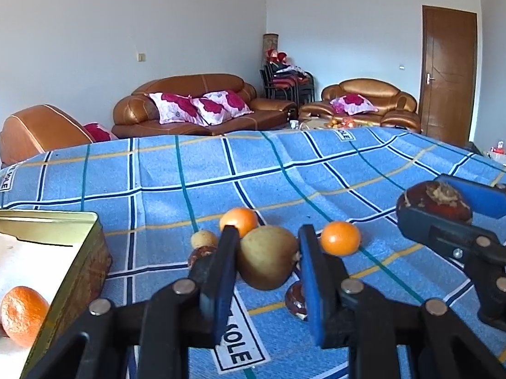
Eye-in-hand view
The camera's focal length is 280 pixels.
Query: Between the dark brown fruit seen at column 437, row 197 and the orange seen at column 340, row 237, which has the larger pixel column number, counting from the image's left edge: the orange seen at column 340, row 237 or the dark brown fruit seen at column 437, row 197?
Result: the dark brown fruit
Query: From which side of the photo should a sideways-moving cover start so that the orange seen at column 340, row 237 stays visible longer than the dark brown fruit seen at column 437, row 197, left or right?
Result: right
